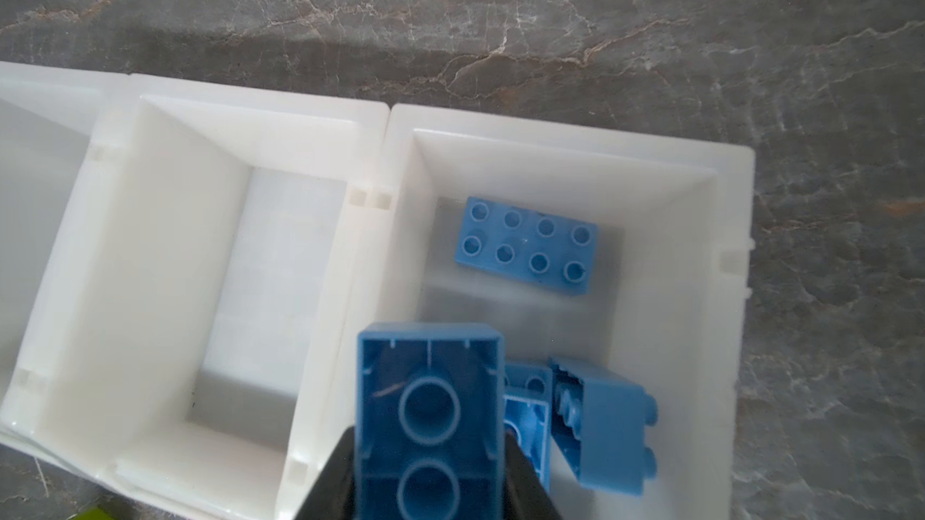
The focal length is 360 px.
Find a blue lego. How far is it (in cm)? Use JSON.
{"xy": [430, 369], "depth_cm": 7.7}
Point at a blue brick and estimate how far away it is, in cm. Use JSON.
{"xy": [603, 408], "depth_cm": 11.8}
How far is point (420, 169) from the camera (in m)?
0.148
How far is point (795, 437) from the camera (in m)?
0.163
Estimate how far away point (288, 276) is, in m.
0.210
